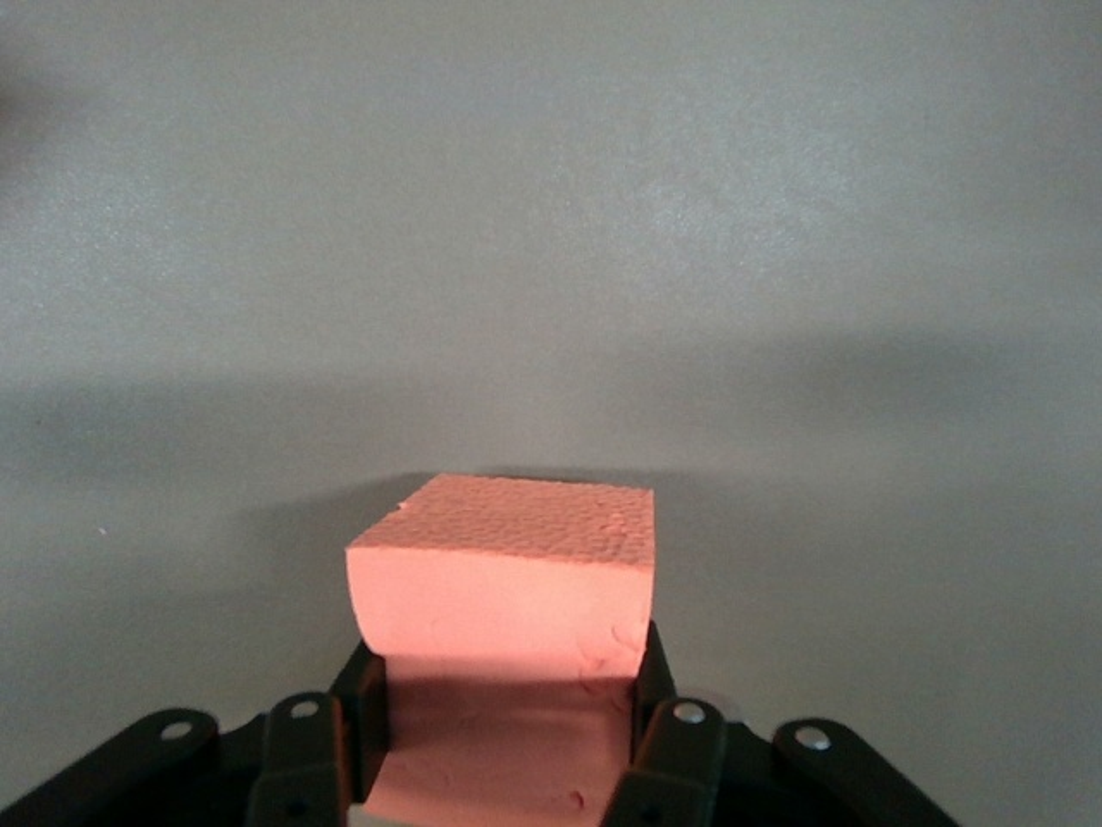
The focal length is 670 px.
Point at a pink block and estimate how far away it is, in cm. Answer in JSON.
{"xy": [503, 590], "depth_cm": 12.6}
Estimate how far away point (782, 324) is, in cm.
20.9
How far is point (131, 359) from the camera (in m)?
0.190
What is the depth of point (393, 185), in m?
0.190
